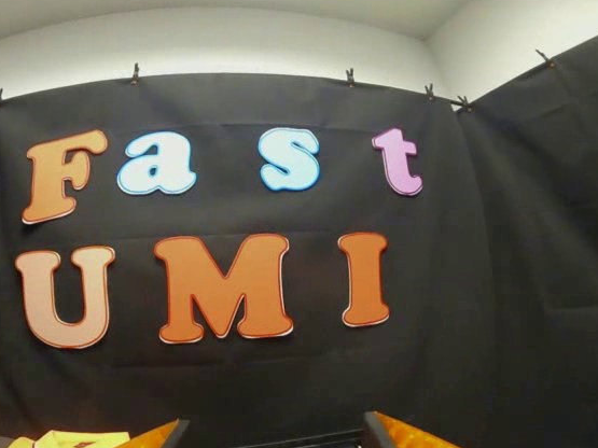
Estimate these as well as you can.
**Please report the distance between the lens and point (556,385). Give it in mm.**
Roughly 800mm.

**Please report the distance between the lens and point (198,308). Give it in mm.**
Roughly 906mm.

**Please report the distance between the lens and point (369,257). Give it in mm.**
Roughly 1089mm.

